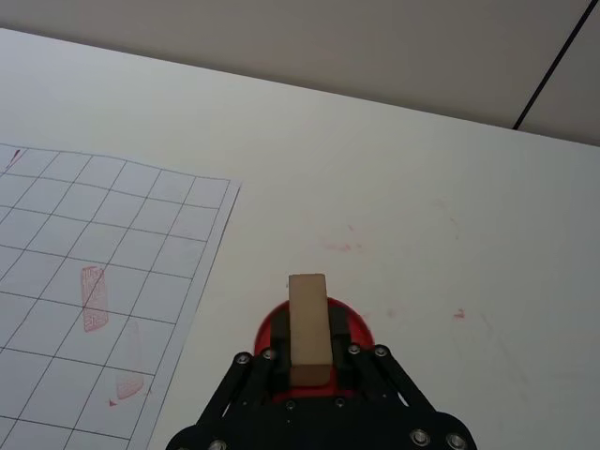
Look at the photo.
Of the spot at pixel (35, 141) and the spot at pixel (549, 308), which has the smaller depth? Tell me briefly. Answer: I'd say the spot at pixel (549, 308).
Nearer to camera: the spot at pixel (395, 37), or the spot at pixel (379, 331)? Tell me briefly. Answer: I'd say the spot at pixel (379, 331).
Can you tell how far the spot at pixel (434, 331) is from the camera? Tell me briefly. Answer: About 8.7 inches.
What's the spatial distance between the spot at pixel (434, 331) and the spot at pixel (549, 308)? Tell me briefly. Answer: ~3.4 inches
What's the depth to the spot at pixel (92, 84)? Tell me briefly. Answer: 12.6 inches, roughly.
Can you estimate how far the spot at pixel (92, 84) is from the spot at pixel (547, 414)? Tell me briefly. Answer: That's roughly 16.1 inches.
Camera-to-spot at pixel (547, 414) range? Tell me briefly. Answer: I'd say 7.8 inches.
